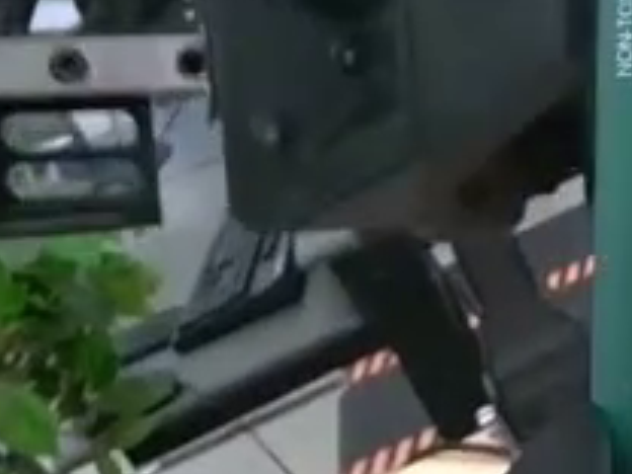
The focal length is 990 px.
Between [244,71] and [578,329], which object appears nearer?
[244,71]

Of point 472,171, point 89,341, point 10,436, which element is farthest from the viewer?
point 89,341

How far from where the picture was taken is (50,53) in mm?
180

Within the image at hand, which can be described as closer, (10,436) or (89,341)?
(10,436)

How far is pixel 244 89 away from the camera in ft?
0.55

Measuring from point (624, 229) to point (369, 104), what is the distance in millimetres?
65

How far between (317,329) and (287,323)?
0.194 ft

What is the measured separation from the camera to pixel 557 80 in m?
0.12

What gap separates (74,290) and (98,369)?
0.04 m

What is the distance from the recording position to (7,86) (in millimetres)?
179

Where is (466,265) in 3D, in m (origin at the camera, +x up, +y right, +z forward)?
(-0.019, 0.098, 0.634)

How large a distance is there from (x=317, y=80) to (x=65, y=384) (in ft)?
1.28

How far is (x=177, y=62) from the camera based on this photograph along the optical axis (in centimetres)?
18.7

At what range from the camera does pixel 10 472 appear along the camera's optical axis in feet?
1.60

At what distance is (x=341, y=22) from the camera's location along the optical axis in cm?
16.5

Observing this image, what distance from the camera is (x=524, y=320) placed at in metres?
0.62

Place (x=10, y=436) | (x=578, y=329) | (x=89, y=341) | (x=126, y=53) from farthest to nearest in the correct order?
(x=578, y=329), (x=89, y=341), (x=10, y=436), (x=126, y=53)

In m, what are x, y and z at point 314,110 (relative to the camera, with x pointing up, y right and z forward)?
(0.021, 0.001, 0.169)

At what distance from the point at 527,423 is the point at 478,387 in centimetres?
38.9

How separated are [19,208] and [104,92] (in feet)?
0.08

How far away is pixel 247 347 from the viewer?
110.9cm

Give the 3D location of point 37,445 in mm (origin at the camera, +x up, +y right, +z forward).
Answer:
(-96, -122, 487)

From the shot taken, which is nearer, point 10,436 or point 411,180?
point 411,180
